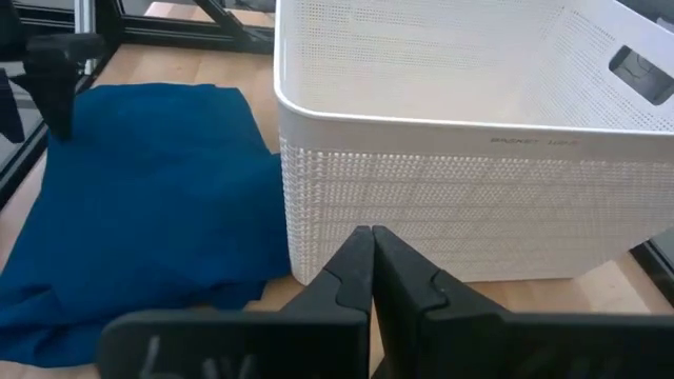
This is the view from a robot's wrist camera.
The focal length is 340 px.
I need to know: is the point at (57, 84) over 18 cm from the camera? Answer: yes
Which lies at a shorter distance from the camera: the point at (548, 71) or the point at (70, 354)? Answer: the point at (70, 354)
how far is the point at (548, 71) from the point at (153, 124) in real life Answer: 49.8 cm
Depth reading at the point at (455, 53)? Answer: 44.8 cm
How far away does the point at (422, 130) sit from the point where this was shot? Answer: 17.6 cm
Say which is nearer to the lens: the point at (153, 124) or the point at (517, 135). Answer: the point at (517, 135)
